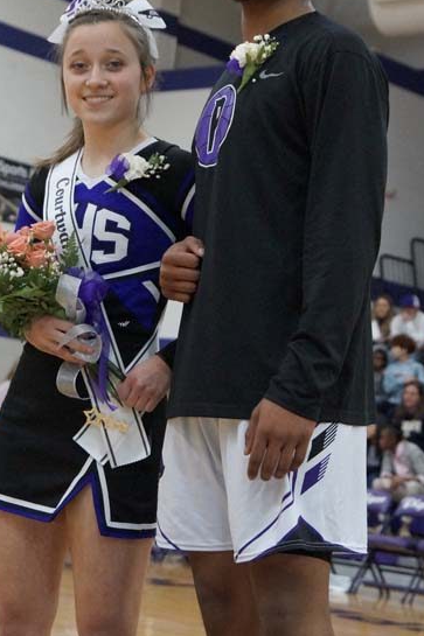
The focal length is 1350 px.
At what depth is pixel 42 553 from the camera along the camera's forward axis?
2673 mm

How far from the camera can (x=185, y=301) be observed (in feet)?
7.95

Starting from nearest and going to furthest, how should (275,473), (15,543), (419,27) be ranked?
(275,473) → (15,543) → (419,27)

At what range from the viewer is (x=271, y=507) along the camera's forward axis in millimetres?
2227

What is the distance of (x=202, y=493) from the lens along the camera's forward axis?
2.39 meters

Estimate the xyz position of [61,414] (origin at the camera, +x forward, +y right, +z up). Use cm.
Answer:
(268, -30, -19)

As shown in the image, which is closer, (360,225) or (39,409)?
(360,225)

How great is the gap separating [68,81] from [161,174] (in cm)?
32

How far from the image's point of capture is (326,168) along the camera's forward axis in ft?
7.36

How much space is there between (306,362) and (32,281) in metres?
0.73

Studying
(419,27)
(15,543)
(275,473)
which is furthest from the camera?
(419,27)

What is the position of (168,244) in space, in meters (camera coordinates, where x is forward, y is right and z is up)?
(2.74, -0.09, 0.15)

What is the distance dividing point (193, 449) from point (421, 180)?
15.7 meters

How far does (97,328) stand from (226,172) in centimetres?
48

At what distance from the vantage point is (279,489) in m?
2.23

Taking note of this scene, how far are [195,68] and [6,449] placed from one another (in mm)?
14370

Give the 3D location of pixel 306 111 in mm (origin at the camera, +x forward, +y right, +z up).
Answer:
(2312, 162, 355)

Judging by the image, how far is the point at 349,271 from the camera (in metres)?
2.20

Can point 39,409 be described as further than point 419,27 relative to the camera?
No

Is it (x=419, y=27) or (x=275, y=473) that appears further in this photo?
(x=419, y=27)

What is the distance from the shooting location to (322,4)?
19893mm

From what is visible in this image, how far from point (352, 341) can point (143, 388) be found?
1.62 ft

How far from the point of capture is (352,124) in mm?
2244
